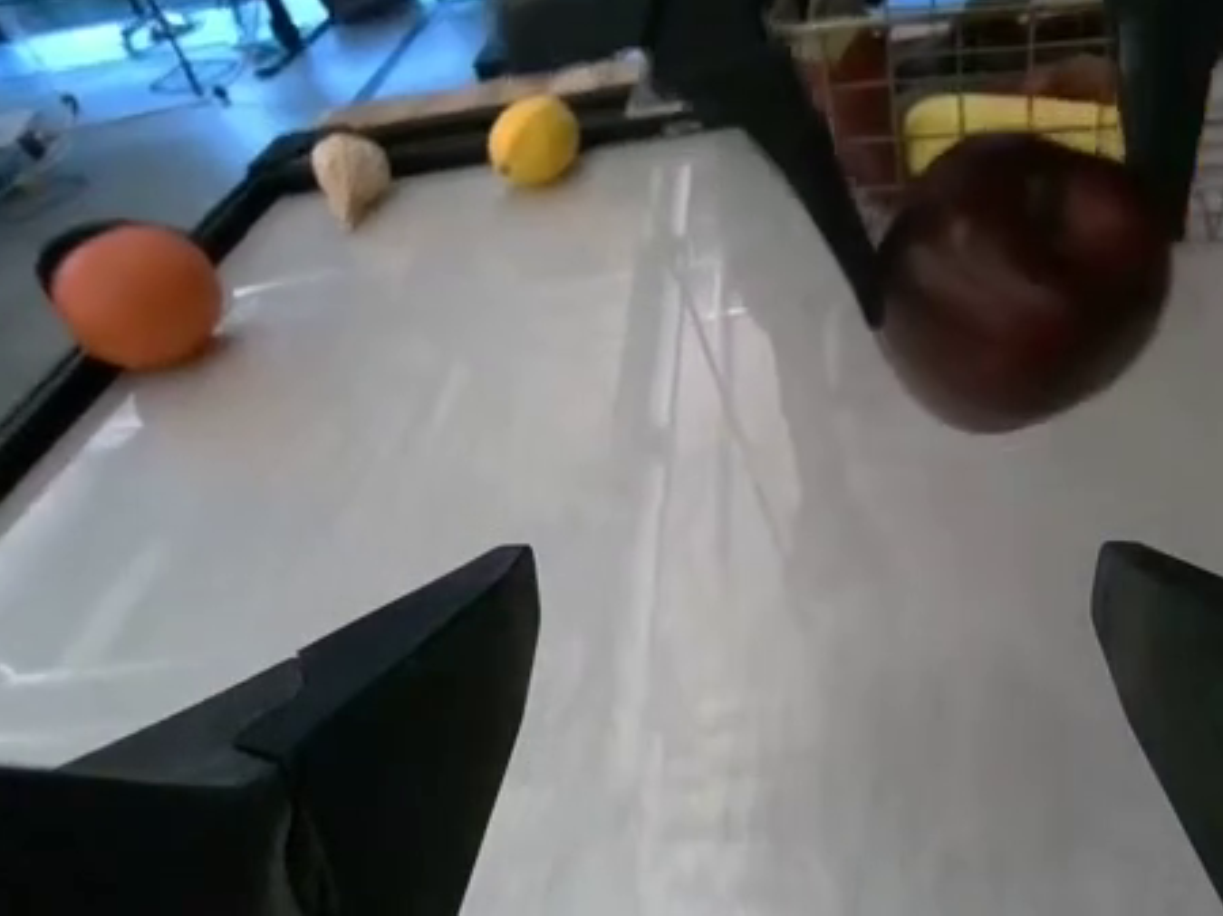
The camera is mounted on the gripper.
Can the hand, opened 1 inch, get around the yellow lemon @ column 536, row 131?
a. No b. Yes
=> a
How far does the camera sit from the pale garlic bulb?
a. 11.2 inches b. 22.9 inches
=> b
Estimate how far from the lens the yellow lemon @ column 536, row 131 is.
a. 10.8 inches b. 22.0 inches
=> b
